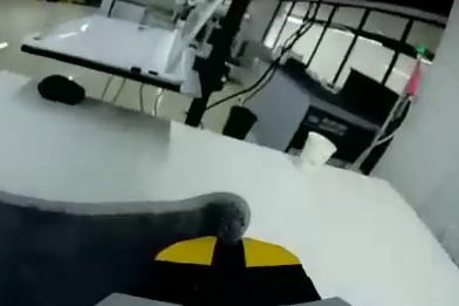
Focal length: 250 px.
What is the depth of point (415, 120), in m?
1.839
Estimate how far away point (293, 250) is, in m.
0.307
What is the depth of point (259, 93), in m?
2.644
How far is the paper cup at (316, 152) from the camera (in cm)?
54.2
